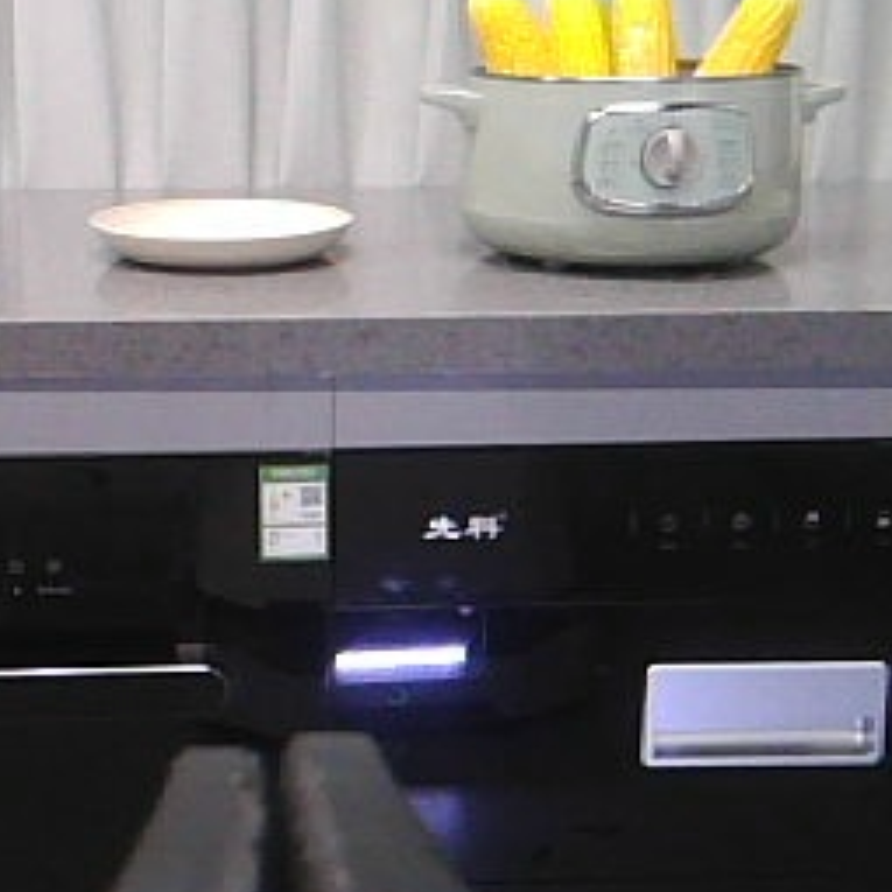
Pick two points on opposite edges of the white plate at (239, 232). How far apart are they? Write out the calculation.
Physical span ≈ 17.0 cm
Opposite edges: (99, 232), (341, 232)
Span in the image = 341 - 99 = 242 px
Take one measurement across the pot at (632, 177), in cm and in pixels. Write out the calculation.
Physical span ≈ 12.2 cm
Opposite edges: (631, 80), (633, 265)
Span in the image = √((633 - 631)² + (265 - 80)²) = 185 px
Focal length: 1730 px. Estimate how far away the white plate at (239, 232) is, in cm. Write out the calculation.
Distance from the camera = focal length · physical span / span in the image = 1730 · 17.0 / 242 = 121.5 cm
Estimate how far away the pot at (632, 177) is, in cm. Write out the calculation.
Distance from the camera = focal length · physical span / span in the image = 1730 · 12.2 / 185 = 114.1 cm
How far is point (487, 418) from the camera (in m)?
1.097
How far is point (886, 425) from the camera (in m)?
1.110
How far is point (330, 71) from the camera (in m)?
1.638
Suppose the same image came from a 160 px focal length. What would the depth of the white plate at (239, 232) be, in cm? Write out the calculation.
Distance from the camera = focal length · physical span / span in the image = 160 · 17.0 / 242 = 11.2 cm
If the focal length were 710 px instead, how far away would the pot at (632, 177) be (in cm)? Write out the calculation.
Distance from the camera = focal length · physical span / span in the image = 710 · 12.2 / 185 = 46.8 cm
